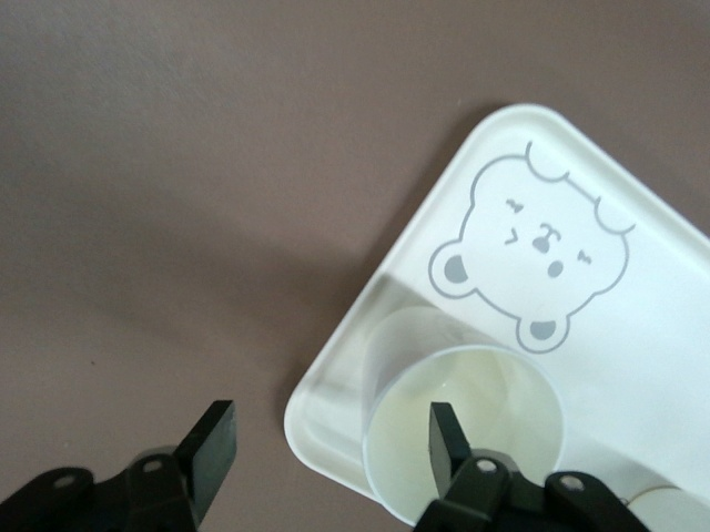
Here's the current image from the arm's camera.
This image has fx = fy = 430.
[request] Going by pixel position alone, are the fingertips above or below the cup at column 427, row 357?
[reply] below
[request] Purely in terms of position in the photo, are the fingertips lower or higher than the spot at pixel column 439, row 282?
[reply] lower
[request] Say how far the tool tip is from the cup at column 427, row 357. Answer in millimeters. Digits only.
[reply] 50
